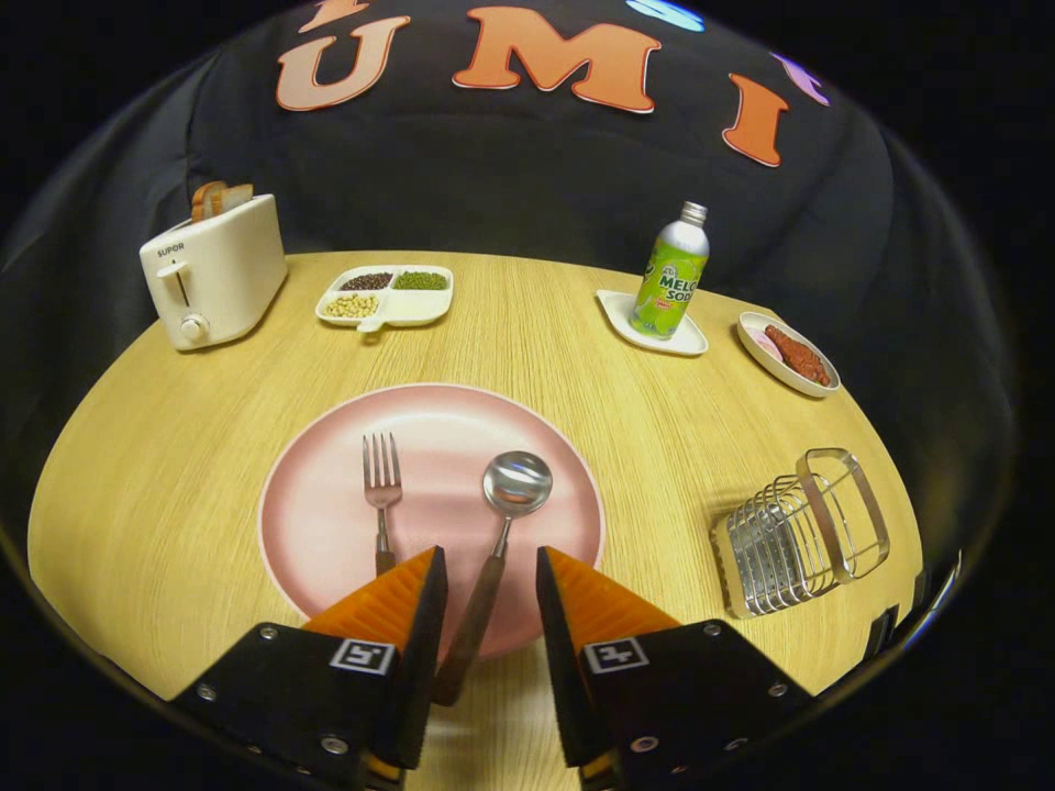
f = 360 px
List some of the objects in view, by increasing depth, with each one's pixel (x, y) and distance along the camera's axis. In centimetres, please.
pink plate: [318, 526], 17.8 cm
metal fork: [382, 482], 20.7 cm
green soda bottle: [679, 254], 29.1 cm
white divided dish: [395, 308], 35.0 cm
white divided dish: [687, 340], 38.3 cm
white divided dish: [752, 326], 42.8 cm

